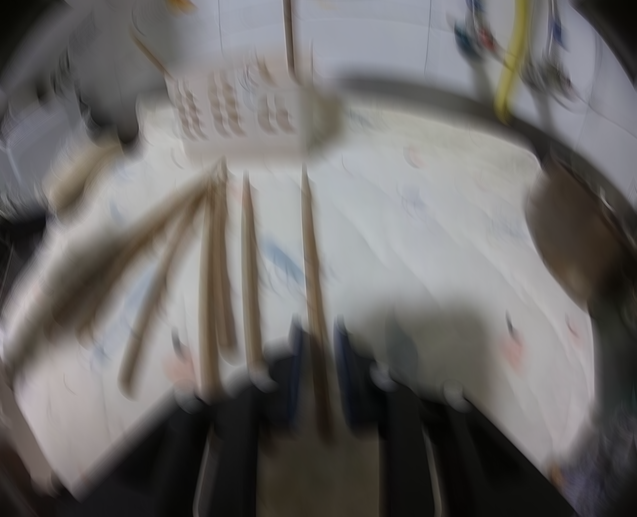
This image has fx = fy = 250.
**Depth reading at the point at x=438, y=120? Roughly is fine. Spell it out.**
Two hundred seventy millimetres

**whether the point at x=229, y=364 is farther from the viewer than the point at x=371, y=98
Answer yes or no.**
No

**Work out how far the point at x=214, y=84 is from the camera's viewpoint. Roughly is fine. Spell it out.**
Two hundred one millimetres

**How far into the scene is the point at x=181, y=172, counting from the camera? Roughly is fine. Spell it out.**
Two hundred eighty-three millimetres

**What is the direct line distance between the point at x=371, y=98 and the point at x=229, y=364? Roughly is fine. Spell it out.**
Three hundred sixty millimetres

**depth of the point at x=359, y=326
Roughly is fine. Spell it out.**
One hundred thirty-nine millimetres

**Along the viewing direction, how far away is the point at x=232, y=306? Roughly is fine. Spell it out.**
One hundred forty-eight millimetres

